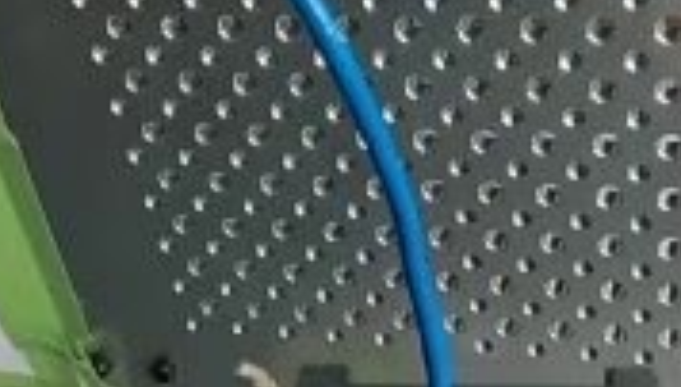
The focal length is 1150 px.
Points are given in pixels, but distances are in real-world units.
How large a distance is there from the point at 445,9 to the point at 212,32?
80 millimetres

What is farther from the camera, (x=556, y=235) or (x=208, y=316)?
(x=208, y=316)

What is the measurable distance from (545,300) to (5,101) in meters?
0.205

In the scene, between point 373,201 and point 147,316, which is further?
point 147,316

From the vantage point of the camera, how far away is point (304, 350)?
0.459 m

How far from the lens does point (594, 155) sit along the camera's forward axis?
14.40 inches

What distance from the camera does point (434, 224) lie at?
1.315 ft

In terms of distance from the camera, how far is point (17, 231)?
470 mm

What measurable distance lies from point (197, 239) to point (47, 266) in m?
0.073

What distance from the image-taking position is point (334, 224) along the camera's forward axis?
41.7 centimetres

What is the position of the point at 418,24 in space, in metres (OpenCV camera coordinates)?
(0.025, -0.052, 0.361)

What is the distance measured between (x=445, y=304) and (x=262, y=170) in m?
0.083

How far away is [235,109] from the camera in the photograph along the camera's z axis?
400 millimetres

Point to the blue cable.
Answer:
(361, 109)

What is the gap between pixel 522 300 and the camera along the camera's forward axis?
1.343 feet

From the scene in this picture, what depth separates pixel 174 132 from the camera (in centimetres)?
41.5

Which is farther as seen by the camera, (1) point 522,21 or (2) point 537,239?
(2) point 537,239

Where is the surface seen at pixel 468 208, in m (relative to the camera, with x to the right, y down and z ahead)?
(0.044, 0.005, 0.395)
